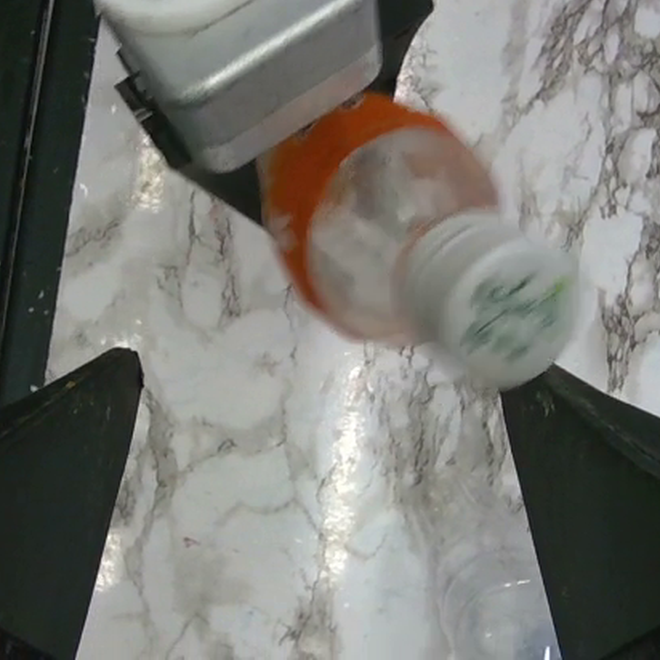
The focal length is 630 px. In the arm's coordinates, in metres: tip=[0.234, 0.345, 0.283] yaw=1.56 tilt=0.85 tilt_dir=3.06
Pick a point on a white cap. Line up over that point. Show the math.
White cap: at (489, 292)
Going straight down, the gripper lands at: (299, 300)
Gap right in the picture: about 0.028 m
Gap up in the picture: about 0.018 m
Picture right, in the arm's axes = (cos(yaw), sin(yaw)) = (cos(1.56), sin(1.56)) = (0.011, 1.000)
Picture up, in the arm's axes = (-sin(yaw), cos(yaw)) = (-1.000, 0.011)
Move = gap right * picture right + gap up * picture up = 0.028 * (0.011, 1.000) + 0.018 * (-1.000, 0.011) = (-0.018, 0.028) m
New position = tip + move = (0.234, 0.345) + (-0.018, 0.028) = (0.216, 0.373) m
Length of the move = sqrt((-0.018)^2 + 0.028^2) = 0.033 m
Lined up already (within 0.02 m)? 0.033 >= 0.02, so no
